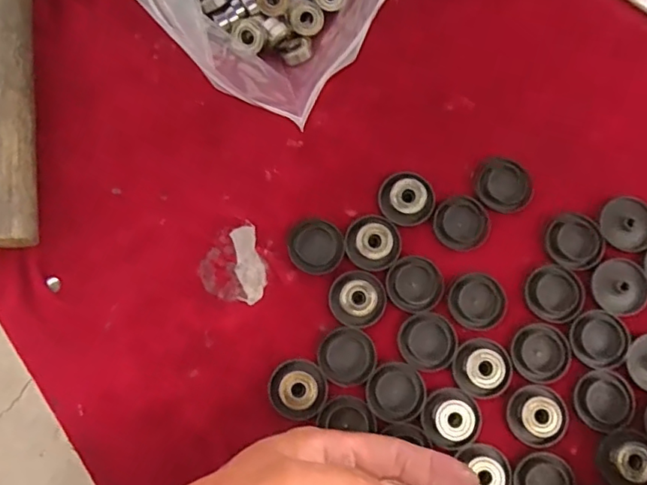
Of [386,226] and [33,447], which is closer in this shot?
[386,226]

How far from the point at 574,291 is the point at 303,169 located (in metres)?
0.18

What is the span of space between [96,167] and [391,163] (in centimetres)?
18.4

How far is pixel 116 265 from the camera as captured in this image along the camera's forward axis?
1.121 feet

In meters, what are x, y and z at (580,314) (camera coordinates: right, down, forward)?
(0.150, 0.042, 0.344)

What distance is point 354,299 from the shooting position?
1.111 feet

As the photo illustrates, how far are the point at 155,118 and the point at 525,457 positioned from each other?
30.2cm

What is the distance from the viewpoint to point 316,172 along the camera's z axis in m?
0.36

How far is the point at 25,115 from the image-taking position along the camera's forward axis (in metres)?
0.33

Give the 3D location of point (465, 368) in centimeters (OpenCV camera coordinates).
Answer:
(8.1, 7.2, 33.5)

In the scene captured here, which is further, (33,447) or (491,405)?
(33,447)

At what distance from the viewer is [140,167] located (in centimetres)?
35.0

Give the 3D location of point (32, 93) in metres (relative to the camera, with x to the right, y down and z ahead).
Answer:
(-0.179, -0.092, 0.342)

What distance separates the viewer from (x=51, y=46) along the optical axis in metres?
0.35

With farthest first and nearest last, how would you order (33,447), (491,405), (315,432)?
(33,447)
(491,405)
(315,432)

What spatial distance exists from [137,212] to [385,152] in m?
0.16

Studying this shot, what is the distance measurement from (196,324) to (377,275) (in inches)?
4.40

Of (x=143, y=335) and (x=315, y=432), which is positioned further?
(x=143, y=335)

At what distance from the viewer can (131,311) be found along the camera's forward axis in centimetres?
34.1

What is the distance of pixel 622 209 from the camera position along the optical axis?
0.35 metres

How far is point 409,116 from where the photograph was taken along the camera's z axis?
0.36 m

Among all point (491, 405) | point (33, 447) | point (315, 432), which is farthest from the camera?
point (33, 447)

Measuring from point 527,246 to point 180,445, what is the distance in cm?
23.5
